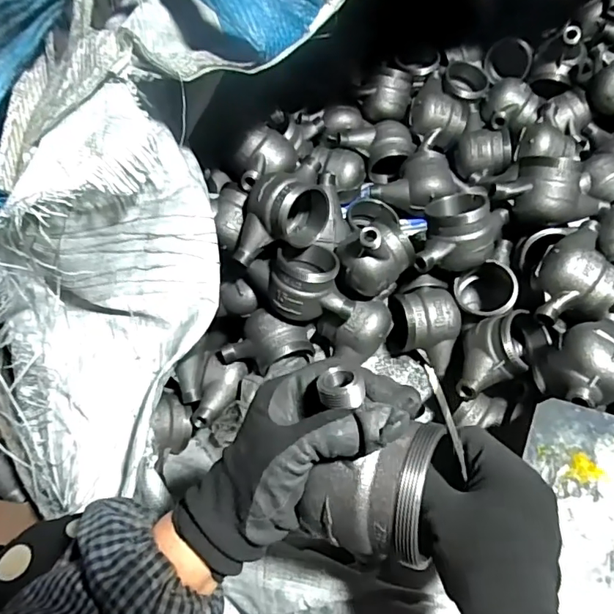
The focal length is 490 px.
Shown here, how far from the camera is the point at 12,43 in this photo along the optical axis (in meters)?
0.42

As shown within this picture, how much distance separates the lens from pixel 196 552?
263 mm

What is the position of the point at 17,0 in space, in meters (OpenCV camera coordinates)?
(-0.239, -0.253, 0.407)

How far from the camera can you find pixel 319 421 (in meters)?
0.25

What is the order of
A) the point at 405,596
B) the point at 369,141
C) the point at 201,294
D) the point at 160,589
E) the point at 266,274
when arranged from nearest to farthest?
the point at 160,589 < the point at 405,596 < the point at 201,294 < the point at 266,274 < the point at 369,141

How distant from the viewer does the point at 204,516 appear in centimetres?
26.1

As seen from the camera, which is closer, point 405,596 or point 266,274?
point 405,596

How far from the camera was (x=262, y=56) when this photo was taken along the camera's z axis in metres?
0.44

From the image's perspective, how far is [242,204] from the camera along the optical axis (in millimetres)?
638

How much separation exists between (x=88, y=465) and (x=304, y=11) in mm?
459

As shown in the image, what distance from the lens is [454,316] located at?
641 millimetres

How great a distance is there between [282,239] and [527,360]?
321 millimetres

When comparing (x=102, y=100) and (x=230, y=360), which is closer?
(x=102, y=100)

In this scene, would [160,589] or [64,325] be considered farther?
[64,325]

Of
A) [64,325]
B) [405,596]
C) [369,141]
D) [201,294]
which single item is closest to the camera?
[405,596]

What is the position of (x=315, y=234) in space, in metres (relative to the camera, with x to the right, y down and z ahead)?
(0.011, -0.092, 0.622)

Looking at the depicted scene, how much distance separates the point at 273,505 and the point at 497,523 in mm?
118

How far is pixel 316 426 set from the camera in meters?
0.25

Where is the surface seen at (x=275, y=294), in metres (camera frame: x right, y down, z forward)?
(-0.039, -0.016, 0.608)

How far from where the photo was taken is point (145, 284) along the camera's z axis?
0.50 metres

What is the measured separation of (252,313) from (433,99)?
0.46m

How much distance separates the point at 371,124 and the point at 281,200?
1.085 feet

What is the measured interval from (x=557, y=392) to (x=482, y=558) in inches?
12.65
